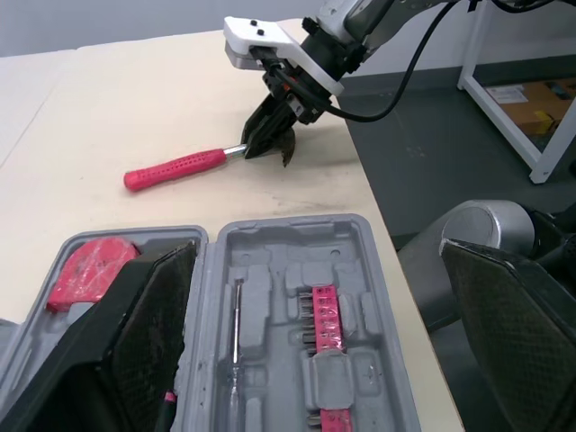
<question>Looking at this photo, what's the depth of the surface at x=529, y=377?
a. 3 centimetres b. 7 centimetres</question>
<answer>b.</answer>
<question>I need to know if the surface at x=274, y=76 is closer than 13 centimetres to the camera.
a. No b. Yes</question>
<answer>a.</answer>
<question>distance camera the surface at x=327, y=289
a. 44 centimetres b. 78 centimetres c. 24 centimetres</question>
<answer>c.</answer>
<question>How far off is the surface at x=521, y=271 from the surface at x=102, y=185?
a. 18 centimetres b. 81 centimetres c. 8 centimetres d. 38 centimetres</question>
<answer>d.</answer>
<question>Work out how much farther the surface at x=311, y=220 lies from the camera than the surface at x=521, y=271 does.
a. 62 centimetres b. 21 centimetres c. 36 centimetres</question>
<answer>b.</answer>
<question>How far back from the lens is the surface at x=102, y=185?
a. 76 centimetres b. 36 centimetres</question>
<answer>b.</answer>
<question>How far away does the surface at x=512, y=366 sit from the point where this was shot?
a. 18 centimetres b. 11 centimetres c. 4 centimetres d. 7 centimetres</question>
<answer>d.</answer>
